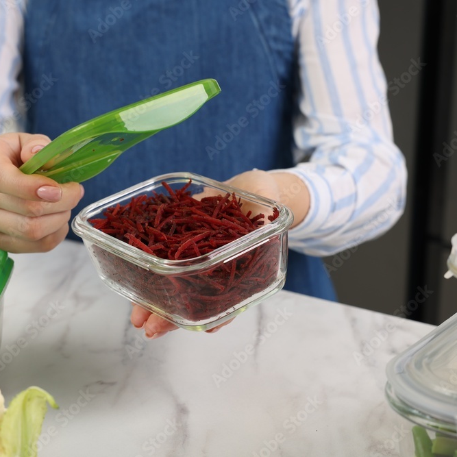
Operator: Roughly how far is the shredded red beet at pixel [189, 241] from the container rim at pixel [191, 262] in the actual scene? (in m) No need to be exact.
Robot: 0.04 m
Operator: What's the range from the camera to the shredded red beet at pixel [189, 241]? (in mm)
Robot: 715 mm
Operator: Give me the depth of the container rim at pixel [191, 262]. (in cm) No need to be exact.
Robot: 68 cm
